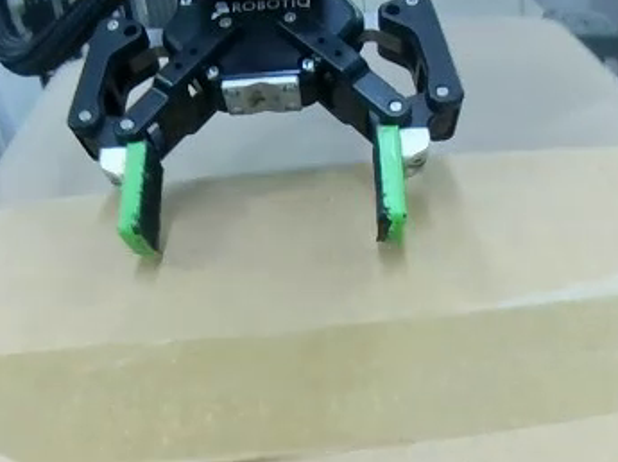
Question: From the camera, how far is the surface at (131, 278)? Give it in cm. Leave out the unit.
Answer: 21.6

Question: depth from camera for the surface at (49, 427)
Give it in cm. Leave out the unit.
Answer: 16.6

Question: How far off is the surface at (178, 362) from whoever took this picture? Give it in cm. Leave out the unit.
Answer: 18.4

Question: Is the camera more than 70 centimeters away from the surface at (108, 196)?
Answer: Nope.

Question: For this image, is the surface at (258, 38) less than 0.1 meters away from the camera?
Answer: Nope.

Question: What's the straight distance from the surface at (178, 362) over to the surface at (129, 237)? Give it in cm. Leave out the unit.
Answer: 5.3

